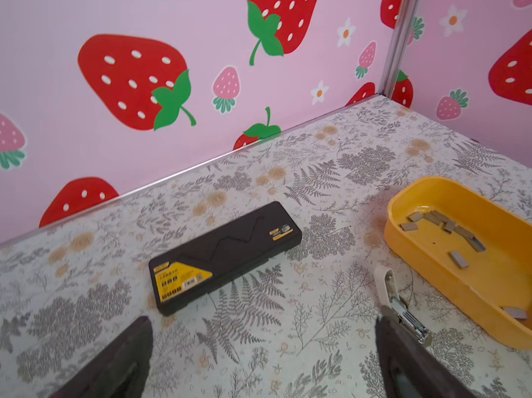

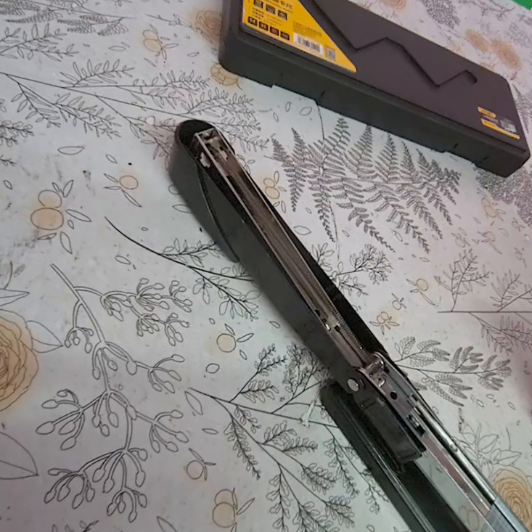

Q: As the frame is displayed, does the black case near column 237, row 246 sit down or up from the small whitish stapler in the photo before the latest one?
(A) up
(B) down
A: (A)
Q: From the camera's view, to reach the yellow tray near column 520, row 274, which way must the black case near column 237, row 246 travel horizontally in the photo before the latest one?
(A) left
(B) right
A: (B)
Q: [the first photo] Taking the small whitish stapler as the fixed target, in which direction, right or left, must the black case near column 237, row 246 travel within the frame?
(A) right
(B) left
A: (A)
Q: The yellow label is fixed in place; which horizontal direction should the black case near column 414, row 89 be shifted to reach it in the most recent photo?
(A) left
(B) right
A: (A)
